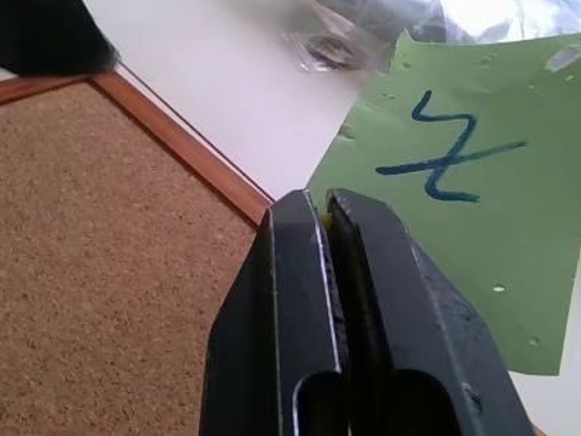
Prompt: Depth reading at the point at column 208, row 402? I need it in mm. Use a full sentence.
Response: From the lens, the point at column 208, row 402 is about 62 mm away.

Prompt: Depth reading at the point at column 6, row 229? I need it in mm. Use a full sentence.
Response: From the lens, the point at column 6, row 229 is about 239 mm away.

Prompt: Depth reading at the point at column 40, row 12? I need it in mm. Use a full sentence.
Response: From the lens, the point at column 40, row 12 is about 132 mm away.

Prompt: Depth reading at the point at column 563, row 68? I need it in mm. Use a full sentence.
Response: From the lens, the point at column 563, row 68 is about 122 mm away.

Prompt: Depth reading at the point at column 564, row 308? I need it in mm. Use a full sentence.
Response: From the lens, the point at column 564, row 308 is about 94 mm away.

